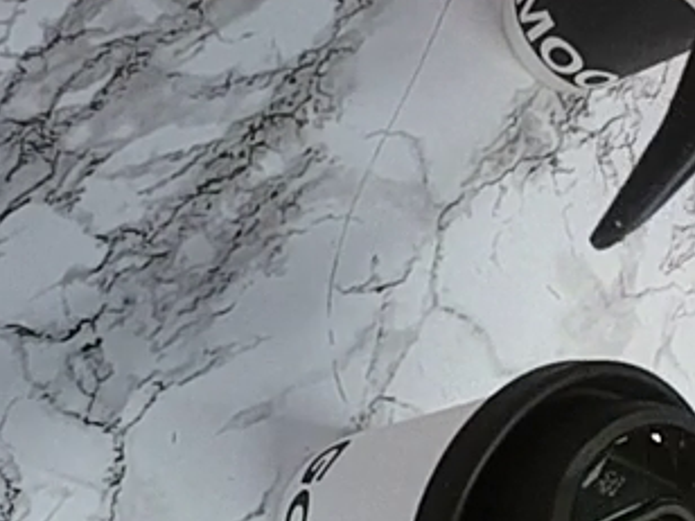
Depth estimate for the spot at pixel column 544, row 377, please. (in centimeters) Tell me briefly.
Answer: In this image, the depth of the spot at pixel column 544, row 377 is roughly 15.0cm.
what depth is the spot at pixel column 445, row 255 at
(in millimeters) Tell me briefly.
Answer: The depth of the spot at pixel column 445, row 255 is 283mm.
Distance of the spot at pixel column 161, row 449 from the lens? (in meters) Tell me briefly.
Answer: In camera coordinates, the spot at pixel column 161, row 449 has a depth of 0.222m.
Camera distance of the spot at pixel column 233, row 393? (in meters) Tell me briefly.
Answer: The range from the camera to the spot at pixel column 233, row 393 is 0.236m.
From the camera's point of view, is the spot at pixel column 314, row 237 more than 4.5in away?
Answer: Yes
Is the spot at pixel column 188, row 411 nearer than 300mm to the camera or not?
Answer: Yes
